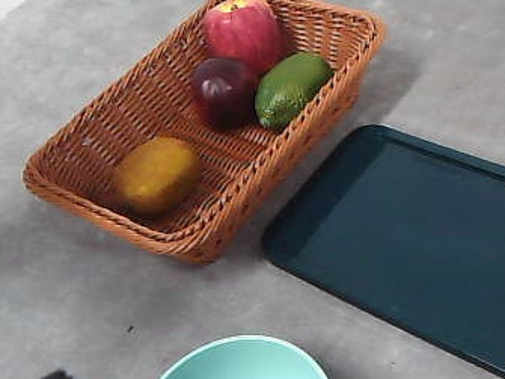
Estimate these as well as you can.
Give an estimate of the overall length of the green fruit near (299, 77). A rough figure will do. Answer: 3 inches, roughly.
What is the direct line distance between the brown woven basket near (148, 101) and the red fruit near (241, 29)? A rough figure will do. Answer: roughly 4 inches
